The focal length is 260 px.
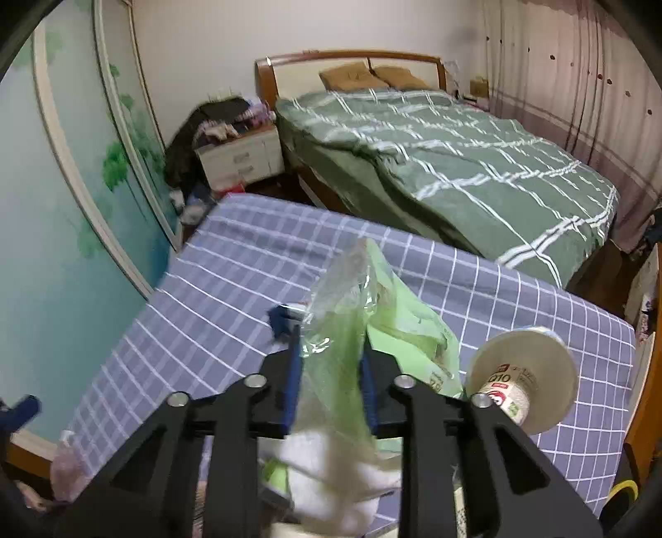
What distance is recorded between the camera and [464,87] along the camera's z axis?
7.053ft

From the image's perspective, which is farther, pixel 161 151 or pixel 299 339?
pixel 161 151

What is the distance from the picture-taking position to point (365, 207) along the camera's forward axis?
90.1cm

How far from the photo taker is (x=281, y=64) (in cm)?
147.7

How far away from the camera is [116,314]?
0.619m

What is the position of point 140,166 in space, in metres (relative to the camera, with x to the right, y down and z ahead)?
(-1.047, -0.582, 1.038)

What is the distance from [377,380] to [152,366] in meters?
0.254

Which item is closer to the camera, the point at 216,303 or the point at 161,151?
the point at 216,303

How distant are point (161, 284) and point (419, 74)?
2.770m

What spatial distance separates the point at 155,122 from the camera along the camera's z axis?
1.414 metres

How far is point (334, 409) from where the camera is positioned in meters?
0.101

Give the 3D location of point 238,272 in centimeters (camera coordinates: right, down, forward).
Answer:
(-10.8, 0.2, 29.3)

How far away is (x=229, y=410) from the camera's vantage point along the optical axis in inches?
2.42

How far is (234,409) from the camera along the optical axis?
2.45 inches

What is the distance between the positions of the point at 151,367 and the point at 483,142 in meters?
1.482

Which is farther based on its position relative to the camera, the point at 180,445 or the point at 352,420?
the point at 352,420

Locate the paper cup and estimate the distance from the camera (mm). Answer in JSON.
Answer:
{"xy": [521, 385], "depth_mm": 127}

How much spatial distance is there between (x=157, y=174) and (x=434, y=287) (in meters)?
1.824

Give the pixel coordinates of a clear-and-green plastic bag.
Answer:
[352,298]
